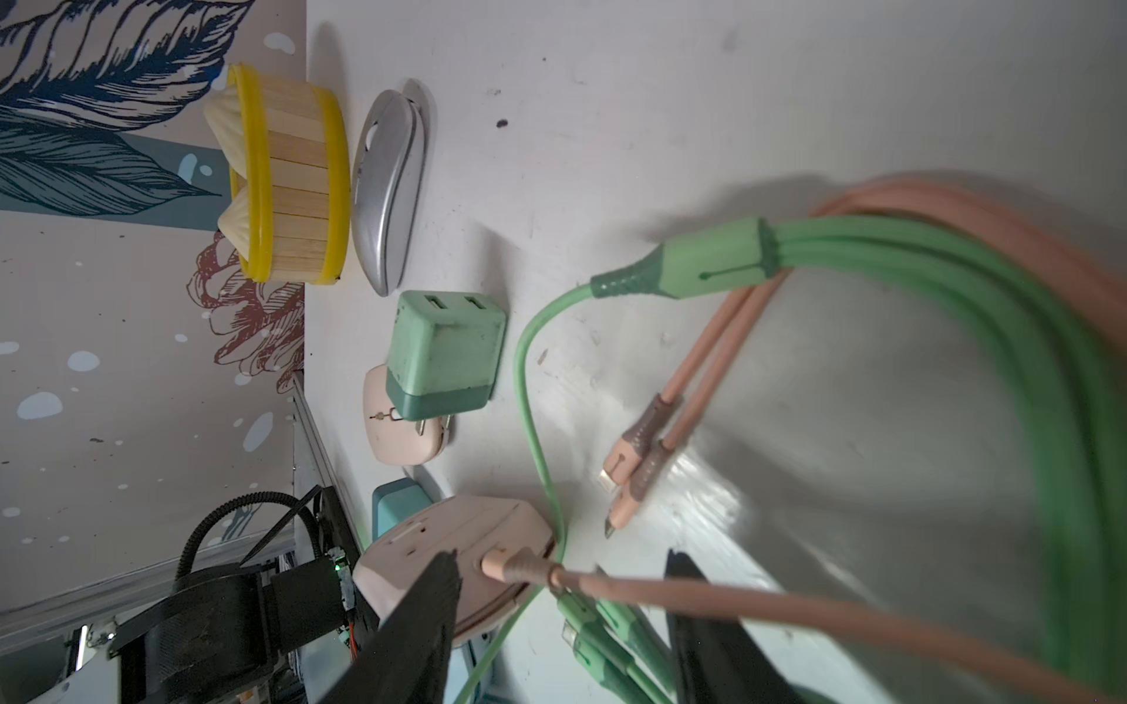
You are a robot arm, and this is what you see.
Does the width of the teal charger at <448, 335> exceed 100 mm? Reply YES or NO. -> NO
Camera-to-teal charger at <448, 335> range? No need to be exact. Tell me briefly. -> Estimated at 154 mm.
